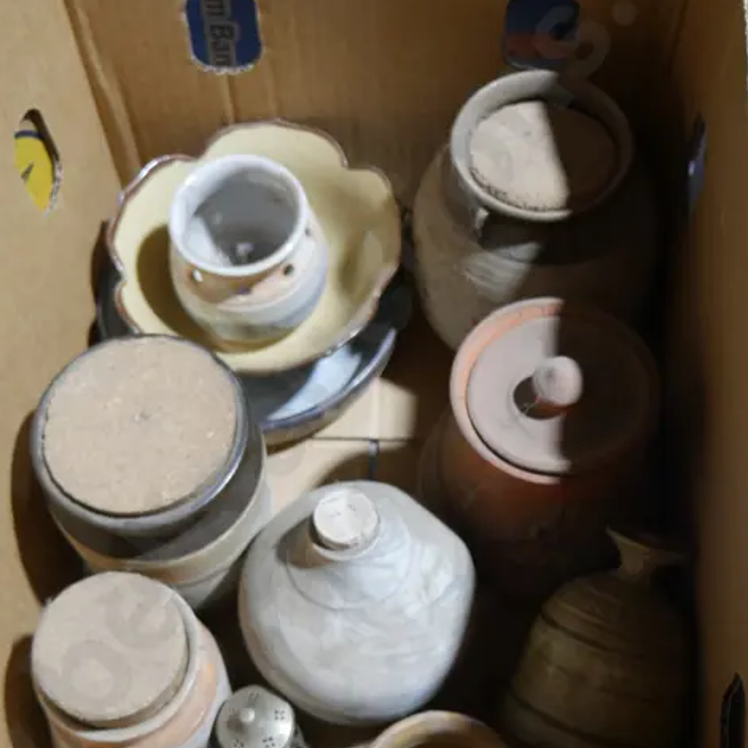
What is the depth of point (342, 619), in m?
0.65
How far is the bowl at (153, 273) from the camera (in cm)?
84.4
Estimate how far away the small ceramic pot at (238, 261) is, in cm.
83.0
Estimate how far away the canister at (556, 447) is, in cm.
75.5
